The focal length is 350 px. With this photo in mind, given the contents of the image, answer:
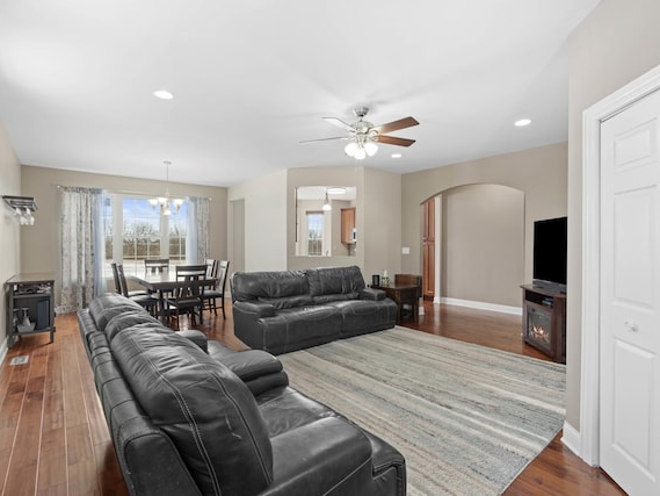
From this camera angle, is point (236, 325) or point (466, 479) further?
point (236, 325)

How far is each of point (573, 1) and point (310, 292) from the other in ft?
13.5

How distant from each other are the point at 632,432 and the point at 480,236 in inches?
221

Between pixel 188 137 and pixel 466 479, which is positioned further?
pixel 188 137

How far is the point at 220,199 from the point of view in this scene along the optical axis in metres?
8.42

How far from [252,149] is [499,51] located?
3.53 meters

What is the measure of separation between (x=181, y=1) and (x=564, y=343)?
4.64m

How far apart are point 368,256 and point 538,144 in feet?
10.1

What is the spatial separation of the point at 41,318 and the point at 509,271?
24.6ft

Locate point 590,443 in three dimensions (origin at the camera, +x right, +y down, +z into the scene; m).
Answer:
(1.54, 1.15, 2.14)

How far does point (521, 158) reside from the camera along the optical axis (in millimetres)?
5458

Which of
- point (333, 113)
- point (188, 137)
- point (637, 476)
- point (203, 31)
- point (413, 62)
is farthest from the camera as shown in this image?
point (188, 137)

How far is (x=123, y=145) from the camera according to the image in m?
4.93

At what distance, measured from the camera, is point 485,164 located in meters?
5.88

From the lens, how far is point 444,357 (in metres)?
4.07

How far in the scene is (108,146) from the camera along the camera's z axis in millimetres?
4979

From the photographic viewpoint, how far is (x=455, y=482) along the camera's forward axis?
1971mm

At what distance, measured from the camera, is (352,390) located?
3.14 metres

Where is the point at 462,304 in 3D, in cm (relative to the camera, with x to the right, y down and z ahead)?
(272, 117, 740)

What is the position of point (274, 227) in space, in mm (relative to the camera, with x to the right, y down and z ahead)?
(-1099, -409, 6887)

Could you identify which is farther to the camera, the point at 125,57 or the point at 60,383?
the point at 60,383

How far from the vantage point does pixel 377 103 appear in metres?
3.54

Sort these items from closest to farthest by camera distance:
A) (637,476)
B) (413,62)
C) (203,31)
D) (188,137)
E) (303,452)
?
1. (303,452)
2. (637,476)
3. (203,31)
4. (413,62)
5. (188,137)
